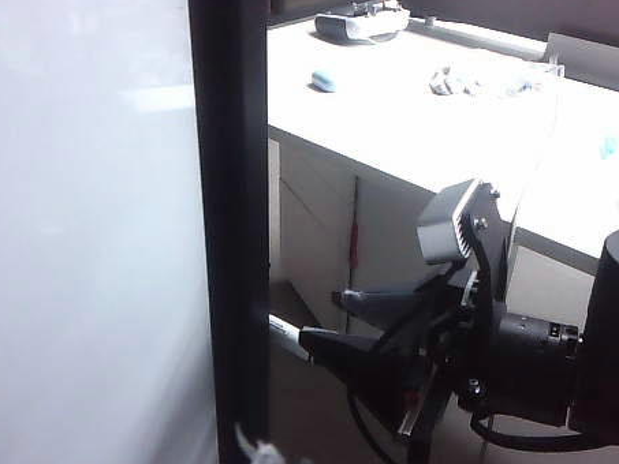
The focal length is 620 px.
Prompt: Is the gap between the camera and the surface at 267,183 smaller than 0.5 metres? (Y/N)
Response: Y

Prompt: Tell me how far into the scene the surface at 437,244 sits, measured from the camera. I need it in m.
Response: about 0.312 metres

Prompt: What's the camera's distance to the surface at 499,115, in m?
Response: about 1.015 metres

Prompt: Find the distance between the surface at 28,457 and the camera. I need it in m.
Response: about 0.304 metres

